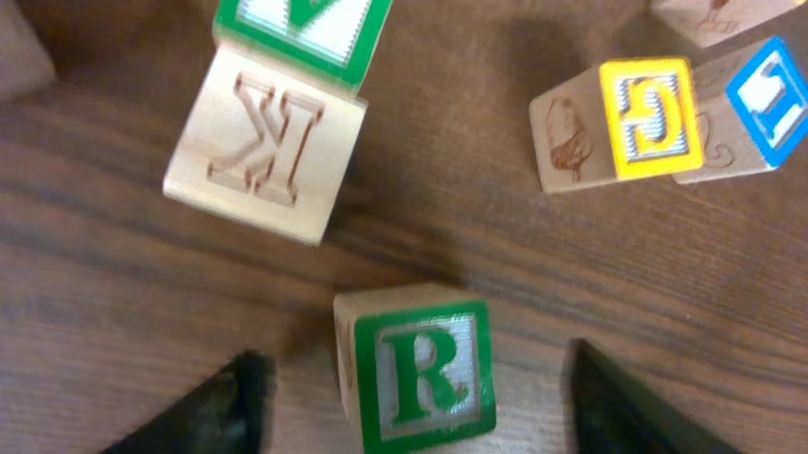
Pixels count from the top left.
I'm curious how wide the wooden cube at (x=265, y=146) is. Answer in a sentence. Measured across, the wooden cube at (x=265, y=146) comes to 0.031 m.
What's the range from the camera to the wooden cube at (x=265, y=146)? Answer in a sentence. The wooden cube at (x=265, y=146) is at a depth of 0.082 m.
